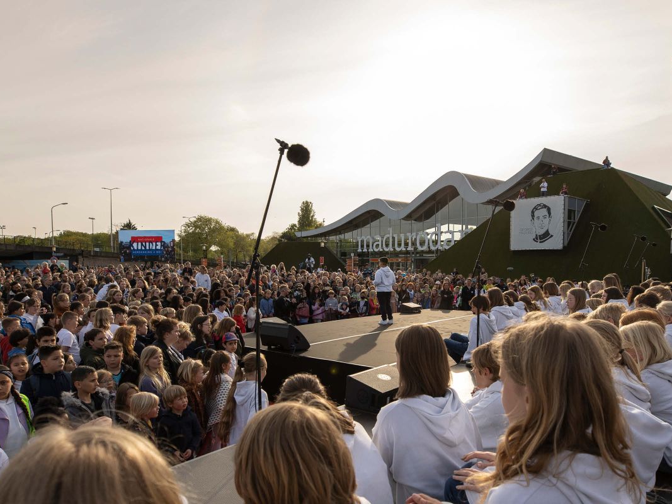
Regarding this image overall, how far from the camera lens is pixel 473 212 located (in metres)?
35.4

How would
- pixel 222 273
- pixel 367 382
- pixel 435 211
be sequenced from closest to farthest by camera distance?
pixel 367 382 < pixel 222 273 < pixel 435 211

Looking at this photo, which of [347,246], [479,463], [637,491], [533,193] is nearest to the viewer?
[637,491]

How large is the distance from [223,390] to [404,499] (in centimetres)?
262

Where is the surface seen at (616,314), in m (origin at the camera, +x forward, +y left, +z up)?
(4.28, -2.68, -0.60)

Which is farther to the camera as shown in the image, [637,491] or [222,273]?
[222,273]

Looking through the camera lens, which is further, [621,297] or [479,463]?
[621,297]

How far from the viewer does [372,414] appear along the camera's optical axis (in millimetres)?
4000

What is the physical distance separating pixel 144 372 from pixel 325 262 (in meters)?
35.4

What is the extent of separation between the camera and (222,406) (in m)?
4.67

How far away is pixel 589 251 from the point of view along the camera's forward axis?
2253 cm

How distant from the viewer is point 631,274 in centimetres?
2045

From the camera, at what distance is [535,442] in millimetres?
1284

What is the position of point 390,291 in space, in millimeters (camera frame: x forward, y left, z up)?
(10133, -1201, -851)

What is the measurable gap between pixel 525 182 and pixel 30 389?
3297cm

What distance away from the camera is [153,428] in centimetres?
411

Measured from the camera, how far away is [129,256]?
41.4 meters

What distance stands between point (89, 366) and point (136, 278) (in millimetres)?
11271

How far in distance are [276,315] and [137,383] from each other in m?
7.47

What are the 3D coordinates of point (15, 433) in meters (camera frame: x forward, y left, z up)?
(3.82, 2.39, -1.37)

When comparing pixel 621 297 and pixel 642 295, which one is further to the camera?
pixel 621 297

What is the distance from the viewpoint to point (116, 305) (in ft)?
25.2

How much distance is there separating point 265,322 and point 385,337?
2.11m
